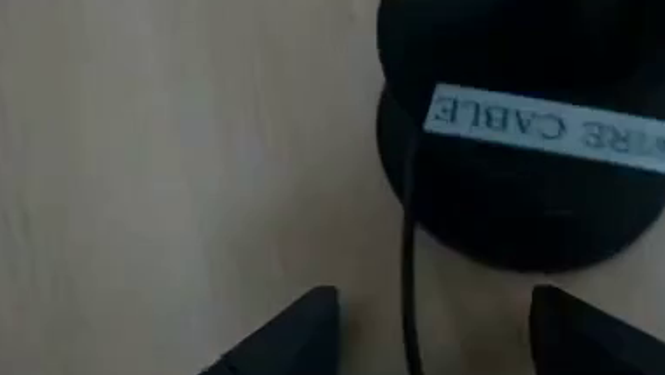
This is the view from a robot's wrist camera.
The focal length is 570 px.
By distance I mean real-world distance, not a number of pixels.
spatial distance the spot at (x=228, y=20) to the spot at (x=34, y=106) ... 4.9 centimetres.
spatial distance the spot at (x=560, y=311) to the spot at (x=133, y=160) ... 9.4 centimetres.
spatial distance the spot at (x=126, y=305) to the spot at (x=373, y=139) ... 6.2 centimetres.
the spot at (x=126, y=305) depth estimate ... 11.5 centimetres.
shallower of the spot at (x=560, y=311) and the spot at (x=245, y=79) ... The spot at (x=560, y=311).
